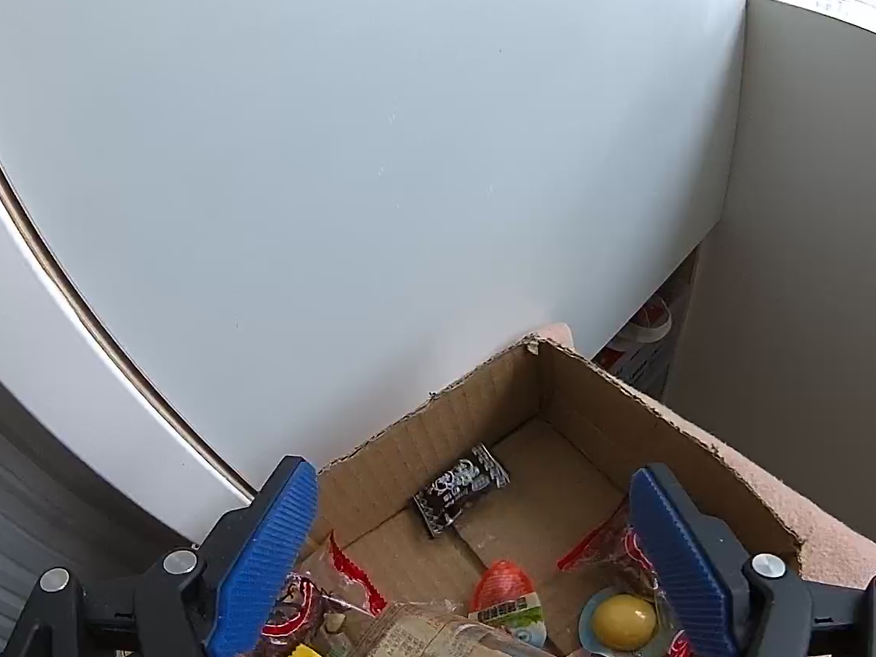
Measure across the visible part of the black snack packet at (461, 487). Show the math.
True size ≈ 4.8 cm
Opposite edges: (421, 518), (497, 460)
Size in pixels = √((497 − 421)² + (518 − 460)²) = 96 px
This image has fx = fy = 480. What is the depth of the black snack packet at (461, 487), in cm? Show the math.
Distance = focal length × true size / size in pixels = 480 × 4.8 / 96 = 24.0 cm
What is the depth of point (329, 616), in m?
0.174
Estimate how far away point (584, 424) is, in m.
0.227
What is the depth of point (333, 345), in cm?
21.5
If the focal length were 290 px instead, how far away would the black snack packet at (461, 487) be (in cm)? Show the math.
Distance = focal length × true size / size in pixels = 290 × 4.8 / 96 = 14.5 cm
